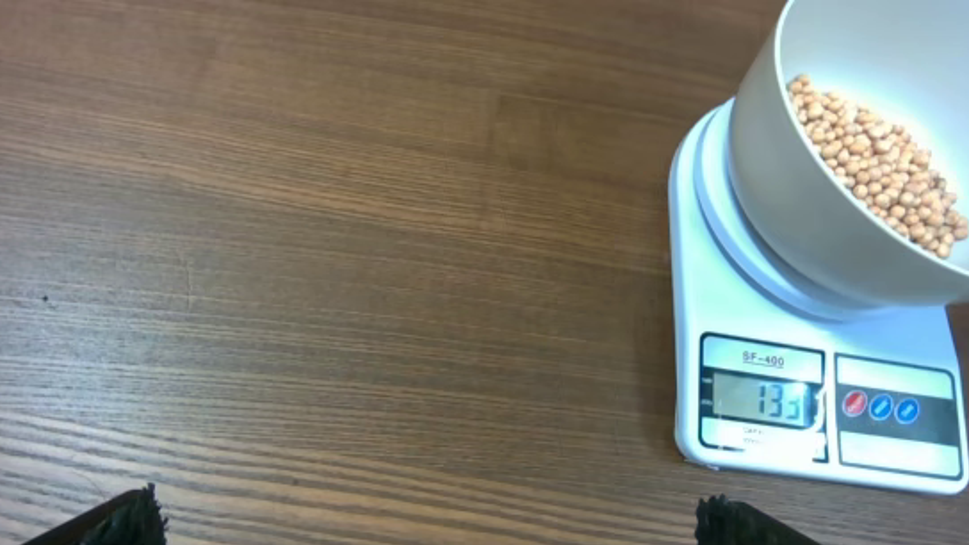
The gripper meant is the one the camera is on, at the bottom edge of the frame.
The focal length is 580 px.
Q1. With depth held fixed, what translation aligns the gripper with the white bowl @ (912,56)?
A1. 24.4 centimetres to the right, then 6.5 centimetres up.

